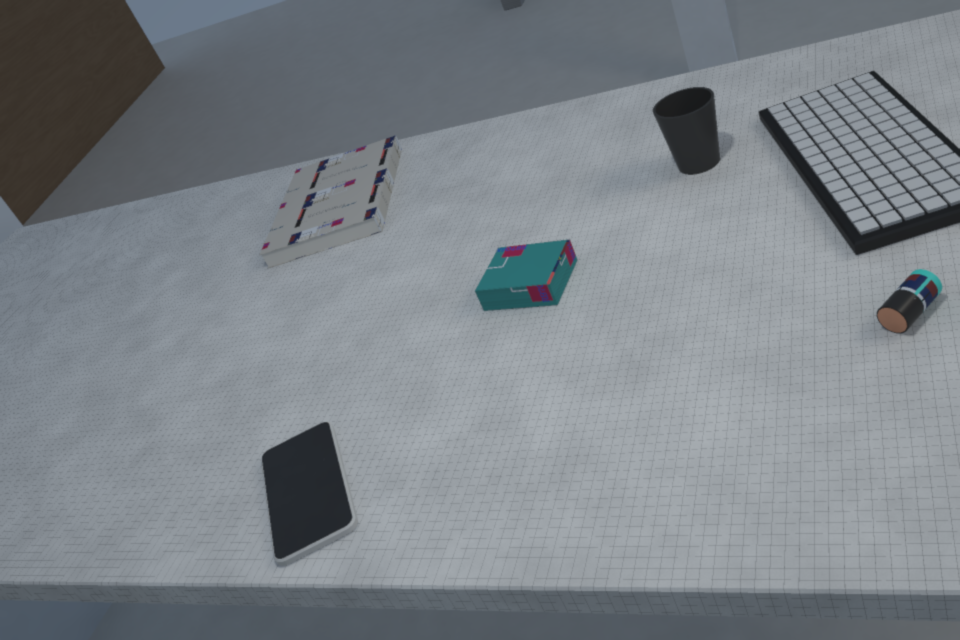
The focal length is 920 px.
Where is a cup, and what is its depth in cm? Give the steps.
Pixel: (690, 129)
Edge pixels: (682, 89), (690, 174)
Size in the image = √((690 − 682)² + (174 − 89)²) = 85 px
Real size ≈ 9.5 cm
Distance = focal length × real size / size in the image = 920 × 9.5 / 85 = 102.8 cm
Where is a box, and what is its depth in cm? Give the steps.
Pixel: (527, 275)
Edge pixels: (480, 281), (572, 271)
Size in the image = √((572 − 480)² + (281 − 271)²) = 93 px
Real size ≈ 9.4 cm
Distance = focal length × real size / size in the image = 920 × 9.4 / 93 = 93.0 cm
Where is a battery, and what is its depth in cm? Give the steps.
Pixel: (909, 301)
Edge pixels: (885, 328), (934, 274)
Size in the image = √((934 − 885)² + (328 − 274)²) = 73 px
Real size ≈ 5.7 cm
Distance = focal length × real size / size in the image = 920 × 5.7 / 73 = 71.8 cm
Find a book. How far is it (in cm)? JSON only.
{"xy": [334, 202], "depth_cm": 125.1}
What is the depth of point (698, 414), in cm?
72.0
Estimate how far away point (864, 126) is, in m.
0.926
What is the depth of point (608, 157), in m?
1.112
